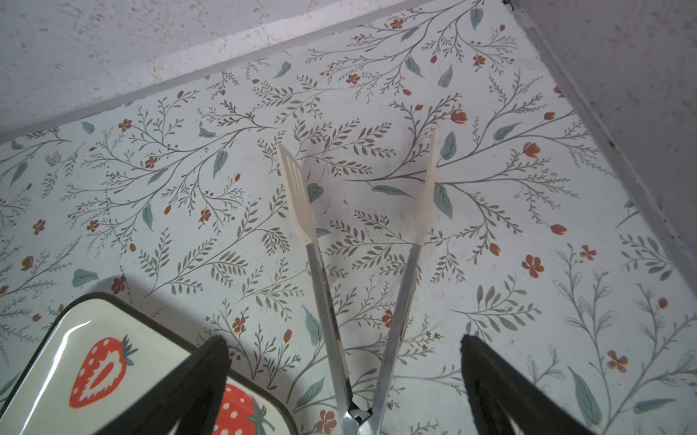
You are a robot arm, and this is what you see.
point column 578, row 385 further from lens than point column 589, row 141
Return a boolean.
false
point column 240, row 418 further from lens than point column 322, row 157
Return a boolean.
false
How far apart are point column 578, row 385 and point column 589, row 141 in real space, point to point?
0.20 m
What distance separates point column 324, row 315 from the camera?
0.21 m
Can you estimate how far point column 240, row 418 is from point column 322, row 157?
0.23 m
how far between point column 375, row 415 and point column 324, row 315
0.08 m
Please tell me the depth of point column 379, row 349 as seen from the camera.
0.20 m
